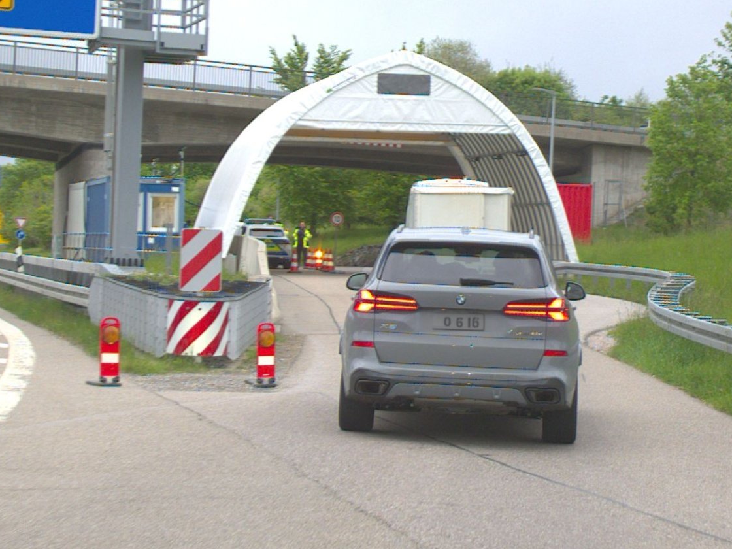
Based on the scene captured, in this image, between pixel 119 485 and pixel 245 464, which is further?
pixel 245 464

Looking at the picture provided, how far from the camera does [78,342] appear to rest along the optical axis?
1305 inches

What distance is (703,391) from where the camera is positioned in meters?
26.0

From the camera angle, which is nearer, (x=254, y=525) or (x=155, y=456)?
(x=254, y=525)

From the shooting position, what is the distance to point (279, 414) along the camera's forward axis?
66.8 feet

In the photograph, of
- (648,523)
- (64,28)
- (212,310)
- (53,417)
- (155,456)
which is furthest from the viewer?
(64,28)

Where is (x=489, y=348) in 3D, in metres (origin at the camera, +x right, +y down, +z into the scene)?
(0.96, 0.57, 17.43)

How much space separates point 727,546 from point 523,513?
145 cm

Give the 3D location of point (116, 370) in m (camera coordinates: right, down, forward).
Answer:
(-3.00, 1.14, 26.95)

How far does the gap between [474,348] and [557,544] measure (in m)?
5.59

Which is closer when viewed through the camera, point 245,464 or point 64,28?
point 245,464

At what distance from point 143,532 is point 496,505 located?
275 cm

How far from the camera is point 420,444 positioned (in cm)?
1803

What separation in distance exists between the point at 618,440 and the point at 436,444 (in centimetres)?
187

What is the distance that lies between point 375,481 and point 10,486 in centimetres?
252

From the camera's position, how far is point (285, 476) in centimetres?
1478

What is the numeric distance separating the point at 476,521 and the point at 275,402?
30.6 feet

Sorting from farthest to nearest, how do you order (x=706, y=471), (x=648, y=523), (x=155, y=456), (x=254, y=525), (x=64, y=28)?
(x=64, y=28), (x=706, y=471), (x=155, y=456), (x=648, y=523), (x=254, y=525)

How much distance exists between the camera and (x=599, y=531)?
41.6ft

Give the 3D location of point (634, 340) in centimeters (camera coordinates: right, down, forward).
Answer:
(433, 107, 3629)

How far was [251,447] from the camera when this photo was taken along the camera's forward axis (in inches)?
661

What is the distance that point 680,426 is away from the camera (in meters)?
20.9

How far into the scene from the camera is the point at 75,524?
39.1 feet
